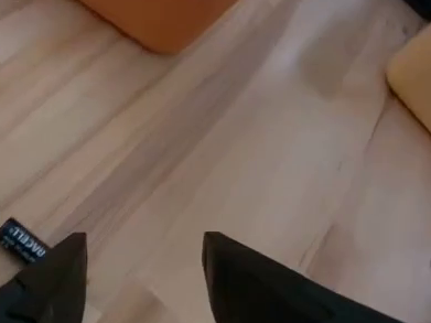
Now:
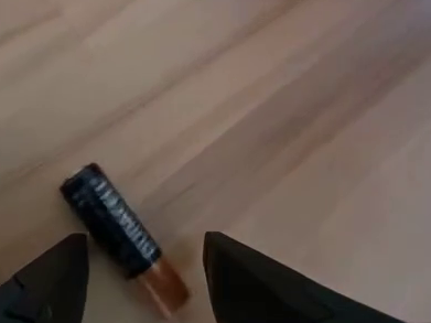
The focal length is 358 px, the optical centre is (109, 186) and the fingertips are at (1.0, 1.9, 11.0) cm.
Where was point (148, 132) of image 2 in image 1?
[49, 191]
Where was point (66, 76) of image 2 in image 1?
out of view
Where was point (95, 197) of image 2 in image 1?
[14, 239]
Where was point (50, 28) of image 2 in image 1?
out of view
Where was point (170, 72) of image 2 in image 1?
[61, 150]
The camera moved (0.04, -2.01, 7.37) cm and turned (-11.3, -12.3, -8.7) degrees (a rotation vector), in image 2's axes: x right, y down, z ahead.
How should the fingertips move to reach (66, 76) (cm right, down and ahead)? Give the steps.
In image 1: out of view, so can't triangulate
Estimated depth ≈ 11.5 cm
Right of the camera = (x − centre x) × depth ÷ focal length = (66 − 109) × 11.5 ÷ 358 = -1.4 cm
Down from the camera = (y − centre y) × depth ÷ focal length = (76 − 186) × 11.5 ÷ 358 = -3.5 cm
Offset = (right, down, depth) − fingertips = (-1.4, -3.5, 11.5) − (1.0, 1.9, 11.0) = (-2.4, -5.4, 0.5) cm
Between the fingers? no
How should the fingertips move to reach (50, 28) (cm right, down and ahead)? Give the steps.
In image 1: out of view, so can't triangulate
Estimated depth ≈ 11.6 cm
Right of the camera = (x − centre x) × depth ÷ focal length = (50 − 109) × 11.6 ÷ 358 = -1.9 cm
Down from the camera = (y − centre y) × depth ÷ focal length = (28 − 186) × 11.6 ÷ 358 = -5.1 cm
Offset = (right, down, depth) − fingertips = (-1.9, -5.1, 11.6) − (1.0, 1.9, 11.0) = (-2.9, -7.0, 0.6) cm
Between the fingers? no
